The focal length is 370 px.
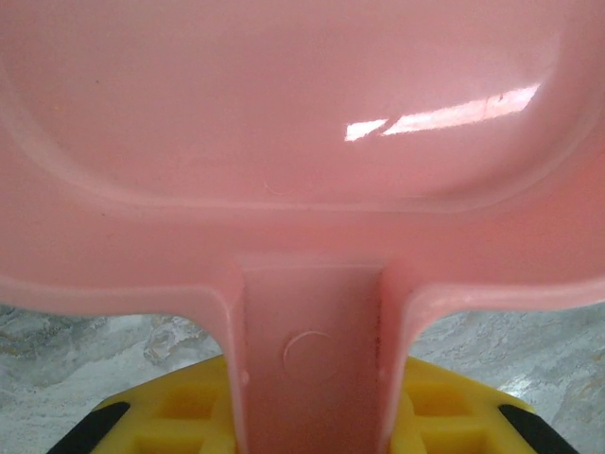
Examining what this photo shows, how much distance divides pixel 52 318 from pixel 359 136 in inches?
13.03

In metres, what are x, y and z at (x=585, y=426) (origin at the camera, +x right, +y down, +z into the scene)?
(0.247, 0.176, 0.326)

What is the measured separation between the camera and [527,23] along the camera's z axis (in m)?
0.073

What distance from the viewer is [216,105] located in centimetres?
7.8

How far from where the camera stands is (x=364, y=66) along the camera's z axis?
75 millimetres

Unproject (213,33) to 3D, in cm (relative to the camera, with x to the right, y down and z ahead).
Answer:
(-1.9, -3.9, 7.4)

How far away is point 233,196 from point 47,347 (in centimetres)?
31.0

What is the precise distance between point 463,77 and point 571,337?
371 mm

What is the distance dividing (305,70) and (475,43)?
0.113 feet

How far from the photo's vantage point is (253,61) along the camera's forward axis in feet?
0.247

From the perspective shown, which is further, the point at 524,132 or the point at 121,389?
the point at 121,389

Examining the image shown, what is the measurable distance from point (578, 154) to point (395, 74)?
0.040m

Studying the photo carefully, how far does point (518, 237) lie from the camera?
0.213ft

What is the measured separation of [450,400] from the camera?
0.219ft

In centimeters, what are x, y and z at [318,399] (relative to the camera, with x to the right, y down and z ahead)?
(0.2, 2.9, 6.2)

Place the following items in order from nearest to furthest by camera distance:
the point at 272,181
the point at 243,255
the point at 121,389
1. the point at 243,255
2. the point at 272,181
3. the point at 121,389

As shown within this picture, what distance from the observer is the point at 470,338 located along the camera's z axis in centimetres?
33.6

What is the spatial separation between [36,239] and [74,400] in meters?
0.303

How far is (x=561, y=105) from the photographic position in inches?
2.95

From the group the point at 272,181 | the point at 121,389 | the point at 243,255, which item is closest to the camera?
the point at 243,255

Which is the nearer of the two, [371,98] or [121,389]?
[371,98]

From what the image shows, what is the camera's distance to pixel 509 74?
2.96 inches
